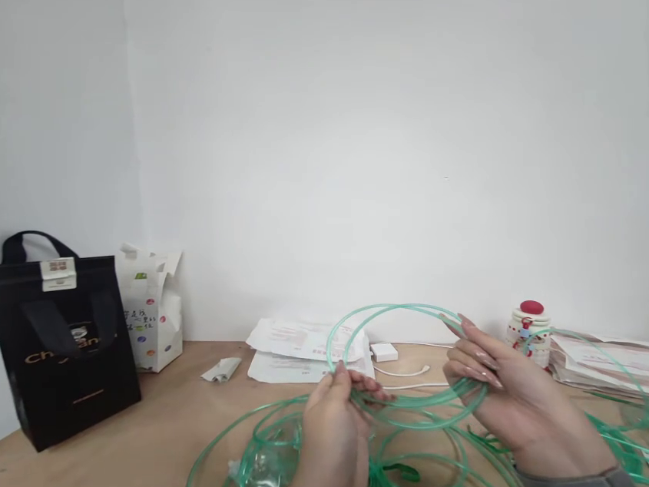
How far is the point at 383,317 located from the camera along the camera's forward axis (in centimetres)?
65.7

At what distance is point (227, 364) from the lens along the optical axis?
0.513 metres

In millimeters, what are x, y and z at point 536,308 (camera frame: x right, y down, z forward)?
(447, 180, 466)

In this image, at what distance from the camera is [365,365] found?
48.7 cm

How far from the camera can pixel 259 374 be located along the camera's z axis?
47.3 cm

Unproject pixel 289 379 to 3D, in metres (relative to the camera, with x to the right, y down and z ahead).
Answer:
(-0.064, 0.350, 0.470)

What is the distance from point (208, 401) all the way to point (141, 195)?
59.3cm

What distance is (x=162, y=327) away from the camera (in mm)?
513

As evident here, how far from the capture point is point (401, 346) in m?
0.551

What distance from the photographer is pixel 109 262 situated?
0.401m

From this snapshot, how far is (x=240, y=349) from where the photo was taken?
0.608 m

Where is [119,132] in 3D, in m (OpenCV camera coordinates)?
(-0.450, -0.328, 0.589)

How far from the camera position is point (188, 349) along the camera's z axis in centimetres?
59.5

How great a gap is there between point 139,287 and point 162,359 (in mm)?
198
